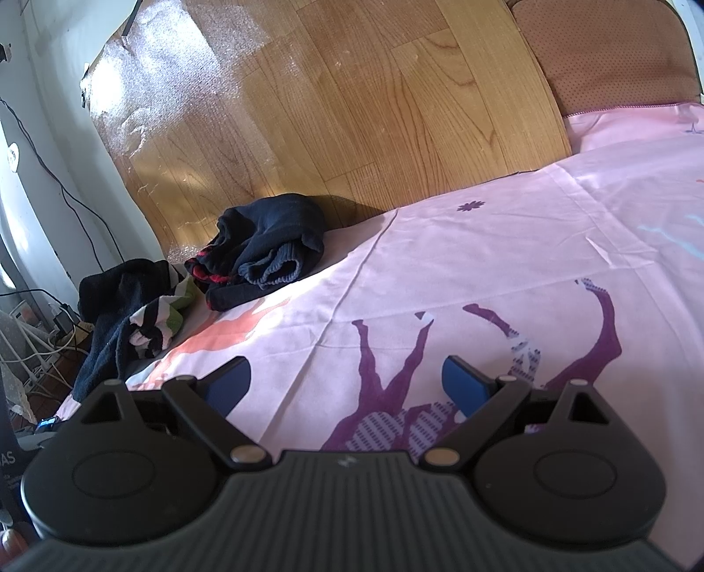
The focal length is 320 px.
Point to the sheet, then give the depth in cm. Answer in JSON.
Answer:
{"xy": [506, 247], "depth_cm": 21.3}

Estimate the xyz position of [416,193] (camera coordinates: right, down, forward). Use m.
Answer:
(0.091, -0.117, 0.397)

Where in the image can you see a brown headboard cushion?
(616, 57)

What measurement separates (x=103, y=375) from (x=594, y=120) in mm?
652

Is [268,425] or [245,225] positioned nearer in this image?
[268,425]

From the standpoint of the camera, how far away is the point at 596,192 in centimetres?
21.3

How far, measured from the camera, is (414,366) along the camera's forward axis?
16.0 centimetres

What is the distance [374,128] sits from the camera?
36.2 cm

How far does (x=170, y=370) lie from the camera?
25.6cm

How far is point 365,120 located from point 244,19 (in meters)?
0.224

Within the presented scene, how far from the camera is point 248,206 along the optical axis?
1.347 ft

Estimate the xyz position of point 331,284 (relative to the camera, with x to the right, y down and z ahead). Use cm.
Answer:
(-1.3, 0.1, 27.5)

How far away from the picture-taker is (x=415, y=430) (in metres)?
0.128

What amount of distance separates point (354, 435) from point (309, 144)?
0.361 metres

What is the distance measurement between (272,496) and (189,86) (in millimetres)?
508

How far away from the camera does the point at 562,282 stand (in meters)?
0.158

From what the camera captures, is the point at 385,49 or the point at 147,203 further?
the point at 147,203

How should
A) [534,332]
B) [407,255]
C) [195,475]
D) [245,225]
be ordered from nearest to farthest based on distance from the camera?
[195,475]
[534,332]
[407,255]
[245,225]

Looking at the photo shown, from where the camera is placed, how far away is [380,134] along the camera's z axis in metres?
0.365
